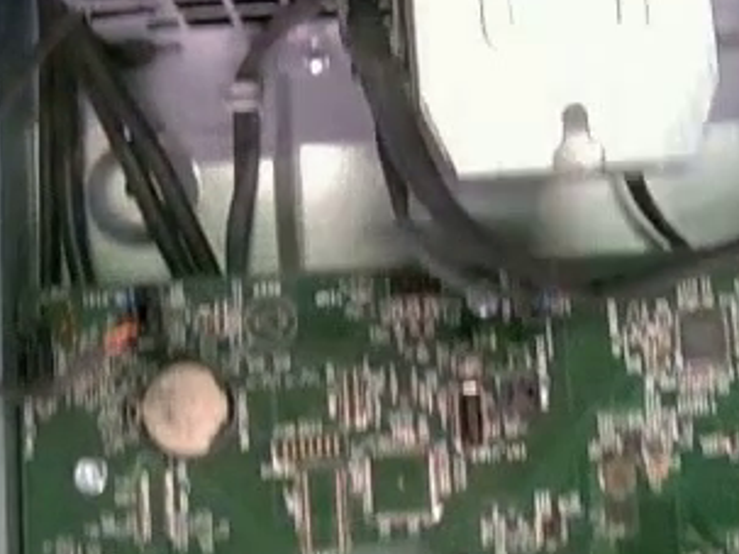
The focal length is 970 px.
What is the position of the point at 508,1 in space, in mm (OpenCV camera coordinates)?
(22, -44, 152)

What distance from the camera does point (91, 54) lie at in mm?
236

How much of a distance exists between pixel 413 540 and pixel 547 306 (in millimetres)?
63

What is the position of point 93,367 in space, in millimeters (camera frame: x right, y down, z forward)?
(-65, 21, 232)

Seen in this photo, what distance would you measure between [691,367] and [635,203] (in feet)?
0.136

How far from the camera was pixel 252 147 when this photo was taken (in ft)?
0.814

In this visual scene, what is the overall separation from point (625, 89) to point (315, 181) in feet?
0.365

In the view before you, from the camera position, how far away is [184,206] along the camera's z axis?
0.243 metres

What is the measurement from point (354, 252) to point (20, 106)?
3.62 inches

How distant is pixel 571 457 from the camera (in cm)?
23.0

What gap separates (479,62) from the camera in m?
0.152

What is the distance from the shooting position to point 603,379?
9.09 inches

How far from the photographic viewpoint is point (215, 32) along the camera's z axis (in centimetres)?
24.3

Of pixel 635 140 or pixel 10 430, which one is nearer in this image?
pixel 635 140

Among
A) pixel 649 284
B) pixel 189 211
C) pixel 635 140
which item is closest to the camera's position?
pixel 635 140

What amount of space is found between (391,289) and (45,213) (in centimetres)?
9.1

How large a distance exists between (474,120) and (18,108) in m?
0.139

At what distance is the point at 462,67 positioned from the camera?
15.2 cm

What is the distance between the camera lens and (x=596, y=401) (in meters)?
0.230

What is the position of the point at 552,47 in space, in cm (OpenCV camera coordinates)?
(2.9, -3.6, 15.1)

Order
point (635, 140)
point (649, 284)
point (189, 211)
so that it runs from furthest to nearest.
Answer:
1. point (189, 211)
2. point (649, 284)
3. point (635, 140)

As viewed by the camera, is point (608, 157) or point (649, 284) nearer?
point (608, 157)
